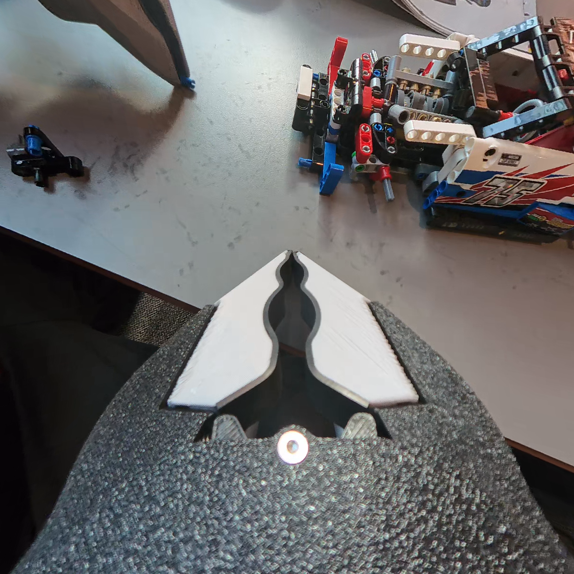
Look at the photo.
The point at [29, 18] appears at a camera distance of 0.175 metres.
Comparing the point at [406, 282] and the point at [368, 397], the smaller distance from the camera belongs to the point at [368, 397].
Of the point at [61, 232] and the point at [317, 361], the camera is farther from the point at [61, 232].
